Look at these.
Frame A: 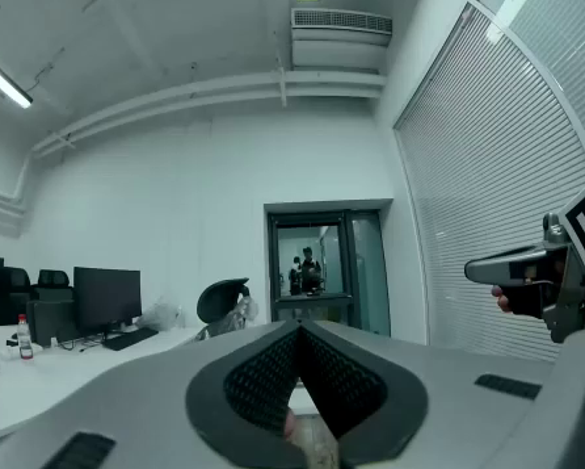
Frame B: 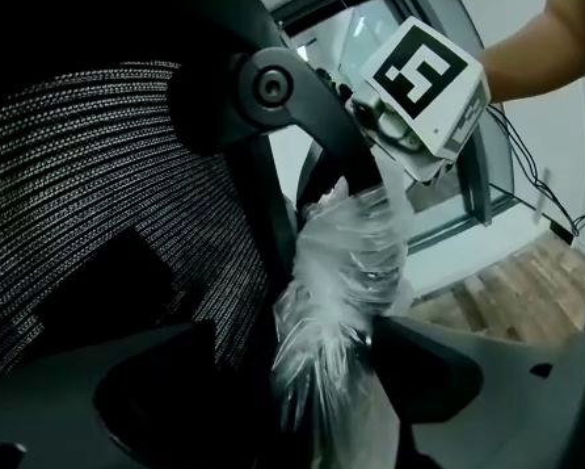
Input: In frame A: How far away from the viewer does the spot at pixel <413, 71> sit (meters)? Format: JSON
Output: {"answer_m": 1.03}
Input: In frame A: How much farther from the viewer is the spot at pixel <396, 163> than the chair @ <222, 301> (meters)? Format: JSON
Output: {"answer_m": 0.75}
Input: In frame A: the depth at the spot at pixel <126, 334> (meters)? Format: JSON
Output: {"answer_m": 1.07}
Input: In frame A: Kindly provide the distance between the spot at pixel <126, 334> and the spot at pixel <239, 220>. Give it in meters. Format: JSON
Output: {"answer_m": 1.22}
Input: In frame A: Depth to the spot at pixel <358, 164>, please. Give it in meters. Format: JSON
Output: {"answer_m": 1.70}
